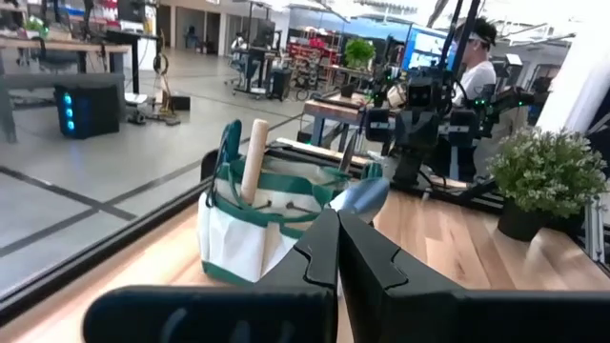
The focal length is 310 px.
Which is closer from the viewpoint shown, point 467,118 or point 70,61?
point 467,118

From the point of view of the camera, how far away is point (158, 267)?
1.267 ft

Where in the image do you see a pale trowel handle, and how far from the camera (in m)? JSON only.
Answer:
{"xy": [254, 157], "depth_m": 0.349}

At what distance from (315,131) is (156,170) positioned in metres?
1.528

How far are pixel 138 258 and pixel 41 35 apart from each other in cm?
335.2

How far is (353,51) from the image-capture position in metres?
2.431

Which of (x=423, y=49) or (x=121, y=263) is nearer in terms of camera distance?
(x=121, y=263)

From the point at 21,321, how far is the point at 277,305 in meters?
0.390

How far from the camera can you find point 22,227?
167.2 centimetres

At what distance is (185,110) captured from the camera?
4.471 metres

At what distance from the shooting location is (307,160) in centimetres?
82.2

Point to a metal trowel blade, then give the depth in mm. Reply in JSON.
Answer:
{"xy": [360, 198], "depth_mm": 354}

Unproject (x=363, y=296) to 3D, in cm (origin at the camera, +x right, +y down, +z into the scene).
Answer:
(1.3, 2.8, 7.2)

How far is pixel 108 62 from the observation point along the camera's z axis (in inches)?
134.90

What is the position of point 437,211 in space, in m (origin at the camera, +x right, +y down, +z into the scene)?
(0.287, 0.083, 0.679)

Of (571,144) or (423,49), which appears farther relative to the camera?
(423,49)

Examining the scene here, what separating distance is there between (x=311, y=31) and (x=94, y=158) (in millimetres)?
3704

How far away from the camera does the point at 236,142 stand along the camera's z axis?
423 millimetres

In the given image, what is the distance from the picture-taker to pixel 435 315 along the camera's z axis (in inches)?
1.58
